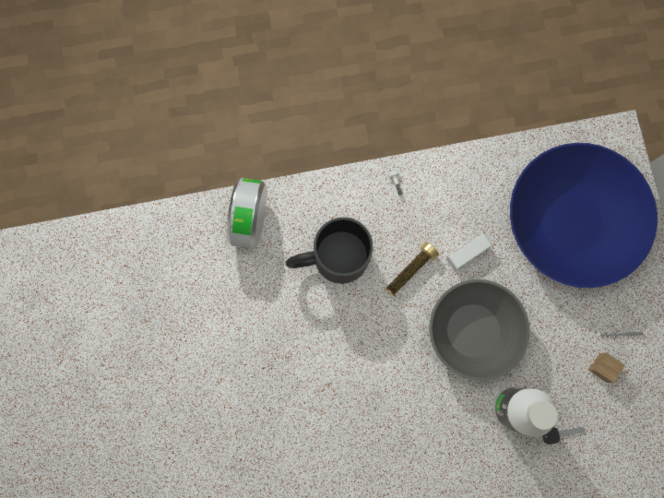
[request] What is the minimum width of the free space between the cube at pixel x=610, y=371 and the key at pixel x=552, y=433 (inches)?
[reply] 2.5 inches
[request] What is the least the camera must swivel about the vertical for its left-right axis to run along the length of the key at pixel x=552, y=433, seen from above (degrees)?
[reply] 10°
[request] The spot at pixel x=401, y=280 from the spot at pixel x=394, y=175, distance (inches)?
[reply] 5.4 inches
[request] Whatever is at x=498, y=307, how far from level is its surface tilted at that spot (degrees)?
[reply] 52°
